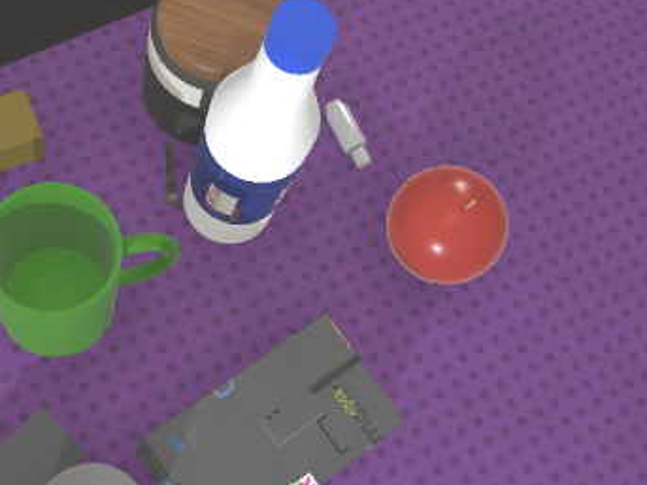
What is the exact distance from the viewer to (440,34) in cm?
72.1

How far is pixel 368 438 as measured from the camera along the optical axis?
0.55 meters

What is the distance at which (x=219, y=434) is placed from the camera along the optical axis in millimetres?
525

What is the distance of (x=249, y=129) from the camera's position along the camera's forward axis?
48.7 centimetres

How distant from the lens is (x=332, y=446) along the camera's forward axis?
0.54 metres

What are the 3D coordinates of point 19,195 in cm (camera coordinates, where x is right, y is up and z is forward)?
(-16.0, 2.5, 49.4)

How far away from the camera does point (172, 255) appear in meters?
0.55

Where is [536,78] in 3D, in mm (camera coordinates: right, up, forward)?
(155, 120, 729)

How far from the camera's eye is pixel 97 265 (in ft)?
1.98

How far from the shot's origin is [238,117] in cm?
48.7

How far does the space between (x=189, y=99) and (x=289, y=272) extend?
135 millimetres
